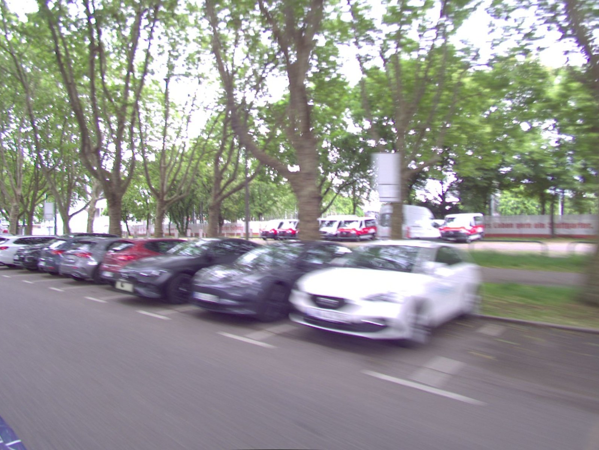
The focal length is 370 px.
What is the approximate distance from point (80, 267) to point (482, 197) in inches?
1361

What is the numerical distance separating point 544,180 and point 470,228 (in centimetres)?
678

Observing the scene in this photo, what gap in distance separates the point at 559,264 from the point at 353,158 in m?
25.3

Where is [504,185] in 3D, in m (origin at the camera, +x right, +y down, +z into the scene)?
(18.63, -3.52, 35.25)

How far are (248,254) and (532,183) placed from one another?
31.9 metres

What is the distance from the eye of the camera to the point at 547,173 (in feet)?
97.1

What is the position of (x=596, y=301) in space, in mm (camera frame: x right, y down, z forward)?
(5701, 1433, 7541)

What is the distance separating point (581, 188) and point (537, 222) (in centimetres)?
576

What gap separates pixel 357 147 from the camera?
135ft

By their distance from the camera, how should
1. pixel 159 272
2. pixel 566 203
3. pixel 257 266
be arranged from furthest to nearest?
pixel 566 203
pixel 159 272
pixel 257 266

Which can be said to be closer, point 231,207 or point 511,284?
point 511,284

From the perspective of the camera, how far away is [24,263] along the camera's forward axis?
13.8 metres

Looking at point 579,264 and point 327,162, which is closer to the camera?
point 579,264

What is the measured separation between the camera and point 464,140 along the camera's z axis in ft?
74.9

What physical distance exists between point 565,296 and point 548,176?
26.4m

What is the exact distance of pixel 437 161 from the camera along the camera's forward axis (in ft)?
60.4

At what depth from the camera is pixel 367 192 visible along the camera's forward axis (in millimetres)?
49463

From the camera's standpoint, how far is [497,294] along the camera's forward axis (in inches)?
370

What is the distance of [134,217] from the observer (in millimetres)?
70215

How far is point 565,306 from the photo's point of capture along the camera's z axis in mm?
7855

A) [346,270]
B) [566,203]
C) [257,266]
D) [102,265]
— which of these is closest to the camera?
[346,270]

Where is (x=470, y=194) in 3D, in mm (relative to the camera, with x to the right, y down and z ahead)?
(15209, -2627, 34369)

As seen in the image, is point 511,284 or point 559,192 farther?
point 559,192
